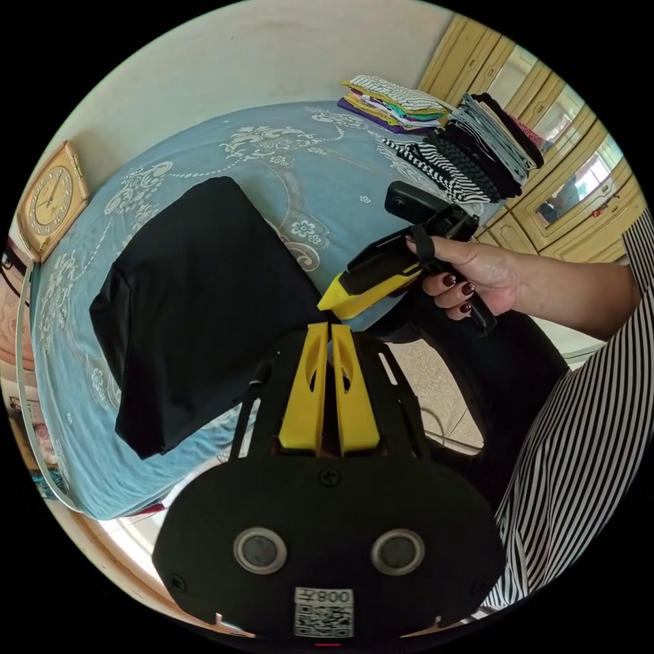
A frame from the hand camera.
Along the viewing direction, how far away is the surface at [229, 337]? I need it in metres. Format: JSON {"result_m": 0.219}
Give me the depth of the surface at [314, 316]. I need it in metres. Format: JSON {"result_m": 0.228}
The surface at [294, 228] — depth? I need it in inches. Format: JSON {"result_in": 11.3}
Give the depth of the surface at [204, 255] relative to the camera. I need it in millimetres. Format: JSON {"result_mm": 239}
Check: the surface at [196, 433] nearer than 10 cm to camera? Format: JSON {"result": false}
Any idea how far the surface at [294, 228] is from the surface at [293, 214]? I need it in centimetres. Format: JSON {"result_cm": 3.6}
